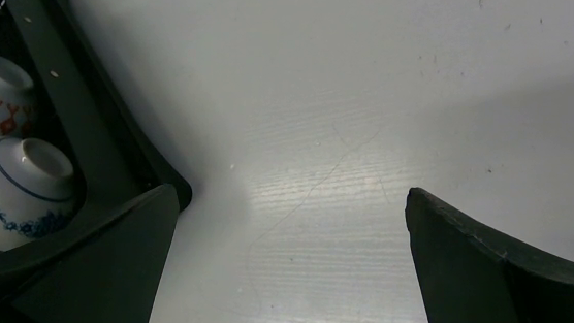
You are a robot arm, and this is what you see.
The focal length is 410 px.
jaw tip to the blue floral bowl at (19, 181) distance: 10.9 inches
